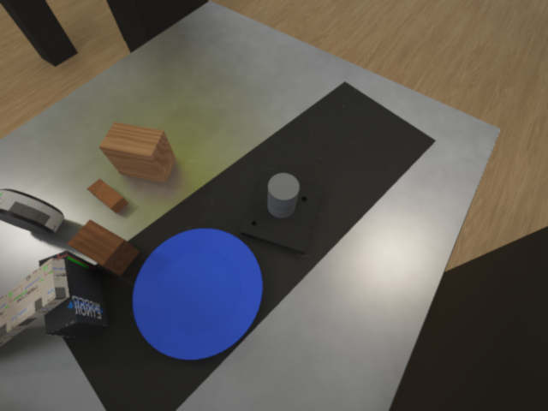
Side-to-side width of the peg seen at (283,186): 0.046m
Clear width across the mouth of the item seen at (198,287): 0.175m
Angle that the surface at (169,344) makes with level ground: 26°
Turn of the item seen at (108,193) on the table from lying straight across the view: 37°
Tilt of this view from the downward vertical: 28°
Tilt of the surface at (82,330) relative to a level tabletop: 90°
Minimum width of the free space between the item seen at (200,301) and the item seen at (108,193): 0.105m
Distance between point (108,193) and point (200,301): 0.232m
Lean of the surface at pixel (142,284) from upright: 63°
